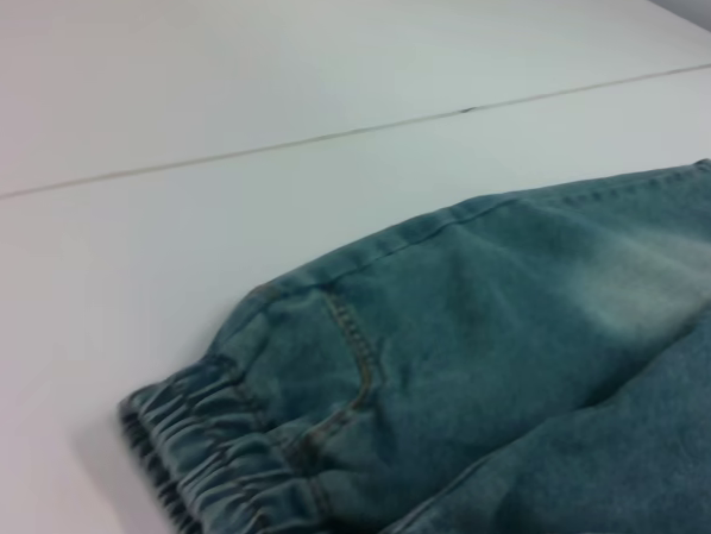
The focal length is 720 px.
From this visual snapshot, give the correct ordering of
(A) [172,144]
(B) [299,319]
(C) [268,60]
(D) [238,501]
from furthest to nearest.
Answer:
1. (C) [268,60]
2. (A) [172,144]
3. (B) [299,319]
4. (D) [238,501]

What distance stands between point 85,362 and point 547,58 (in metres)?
0.555

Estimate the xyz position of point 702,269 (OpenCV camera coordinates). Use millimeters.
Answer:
(217, 2, 460)

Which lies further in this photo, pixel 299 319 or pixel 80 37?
pixel 80 37

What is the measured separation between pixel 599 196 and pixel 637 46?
0.368 metres

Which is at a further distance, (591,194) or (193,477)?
(591,194)

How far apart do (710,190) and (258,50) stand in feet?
1.200

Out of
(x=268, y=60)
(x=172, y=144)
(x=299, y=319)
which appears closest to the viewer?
(x=299, y=319)

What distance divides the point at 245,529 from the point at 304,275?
0.144m

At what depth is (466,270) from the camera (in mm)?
413

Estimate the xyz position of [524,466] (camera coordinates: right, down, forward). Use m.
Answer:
(0.071, 0.085, 0.308)

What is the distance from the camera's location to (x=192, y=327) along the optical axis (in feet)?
1.126

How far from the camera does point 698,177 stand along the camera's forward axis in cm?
56.1

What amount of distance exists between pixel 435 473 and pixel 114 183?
0.240m

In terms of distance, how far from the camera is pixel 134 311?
0.343 meters

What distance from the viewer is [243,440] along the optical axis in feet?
0.980

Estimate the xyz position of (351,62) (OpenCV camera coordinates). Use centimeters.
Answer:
(-0.4, -17.1, 60.8)

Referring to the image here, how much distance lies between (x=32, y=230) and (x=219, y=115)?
0.549 ft

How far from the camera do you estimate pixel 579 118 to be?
61.8 centimetres

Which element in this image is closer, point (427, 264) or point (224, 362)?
point (224, 362)

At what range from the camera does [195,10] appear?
62.3 centimetres

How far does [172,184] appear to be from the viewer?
1.383ft

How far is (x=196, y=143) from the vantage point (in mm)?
462
